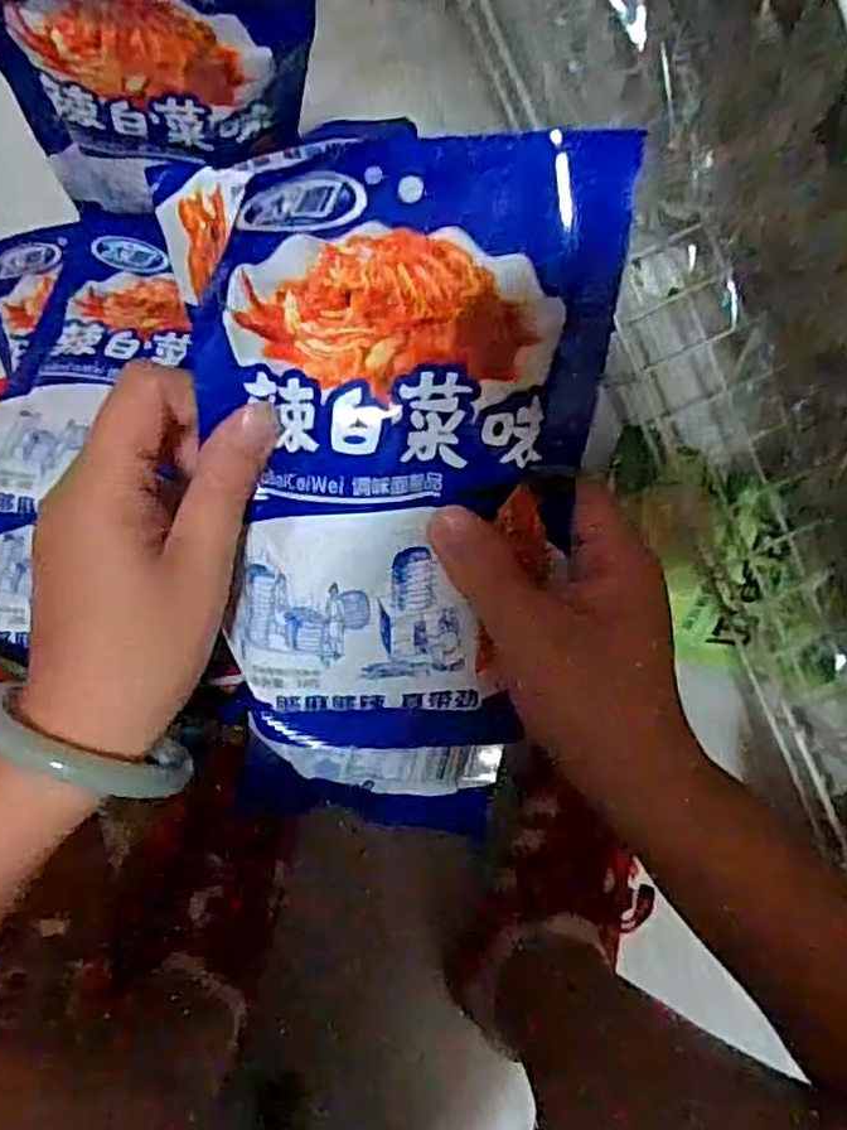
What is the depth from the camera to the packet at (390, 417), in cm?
28.9
